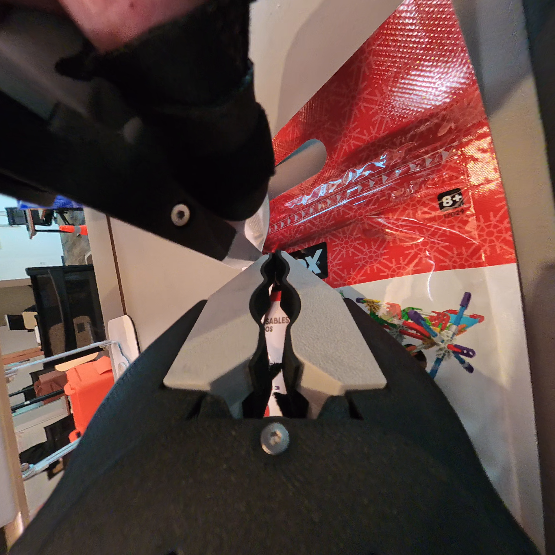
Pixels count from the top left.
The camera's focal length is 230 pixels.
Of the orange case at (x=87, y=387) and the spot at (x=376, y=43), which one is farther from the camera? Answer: Probably the orange case at (x=87, y=387).
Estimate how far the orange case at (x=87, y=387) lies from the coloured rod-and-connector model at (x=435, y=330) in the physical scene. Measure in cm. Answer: roughly 179.7 centimeters
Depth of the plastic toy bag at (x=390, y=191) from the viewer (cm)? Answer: Roughly 11.3 centimeters.
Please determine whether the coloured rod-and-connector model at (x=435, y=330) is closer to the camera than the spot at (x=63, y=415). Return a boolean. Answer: true
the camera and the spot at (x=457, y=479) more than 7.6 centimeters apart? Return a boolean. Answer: false
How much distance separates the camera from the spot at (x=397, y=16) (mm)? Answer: 104 millimeters, roughly.
